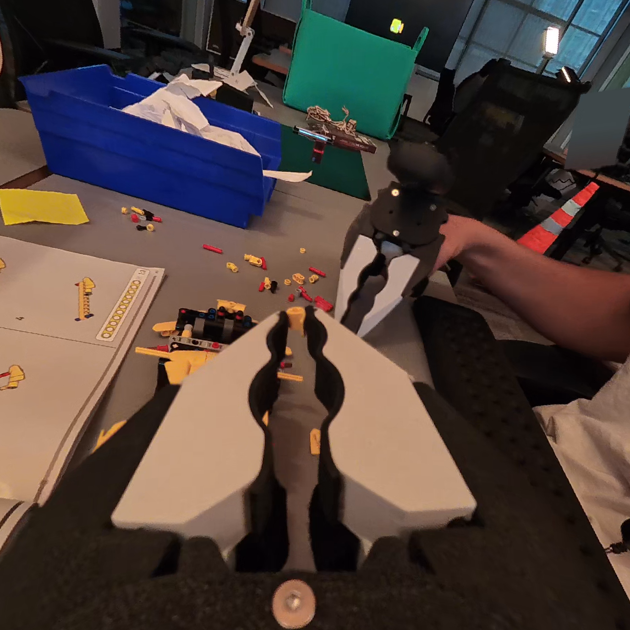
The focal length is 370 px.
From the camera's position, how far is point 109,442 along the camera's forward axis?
0.075 metres

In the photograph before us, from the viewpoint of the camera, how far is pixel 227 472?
0.069 m

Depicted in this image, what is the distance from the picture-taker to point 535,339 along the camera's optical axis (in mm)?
2055

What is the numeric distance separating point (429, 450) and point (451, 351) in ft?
1.158

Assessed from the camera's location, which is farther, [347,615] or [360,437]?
[360,437]

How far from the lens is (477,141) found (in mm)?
1276

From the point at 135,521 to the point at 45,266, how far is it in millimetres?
371

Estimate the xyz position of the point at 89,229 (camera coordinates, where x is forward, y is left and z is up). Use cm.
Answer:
(41.7, 25.5, 9.4)

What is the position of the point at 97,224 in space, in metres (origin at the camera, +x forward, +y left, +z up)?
(0.430, 0.253, 0.102)

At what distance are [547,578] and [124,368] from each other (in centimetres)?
29.4

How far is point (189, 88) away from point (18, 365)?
50.2 cm

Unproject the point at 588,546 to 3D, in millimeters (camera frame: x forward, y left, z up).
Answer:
(255, -194, -166)

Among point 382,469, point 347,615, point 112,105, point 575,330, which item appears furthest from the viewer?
point 112,105

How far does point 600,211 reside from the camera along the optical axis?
10.423 ft

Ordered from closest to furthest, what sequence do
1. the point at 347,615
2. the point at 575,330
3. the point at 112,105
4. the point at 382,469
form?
the point at 347,615, the point at 382,469, the point at 575,330, the point at 112,105

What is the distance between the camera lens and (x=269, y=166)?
0.624m

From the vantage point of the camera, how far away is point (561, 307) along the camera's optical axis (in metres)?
0.454

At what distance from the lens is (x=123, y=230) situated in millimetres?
435

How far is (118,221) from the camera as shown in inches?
17.58

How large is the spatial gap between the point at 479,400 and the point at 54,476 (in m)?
0.342

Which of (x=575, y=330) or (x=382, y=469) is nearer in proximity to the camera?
(x=382, y=469)

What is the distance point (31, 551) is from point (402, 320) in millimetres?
438
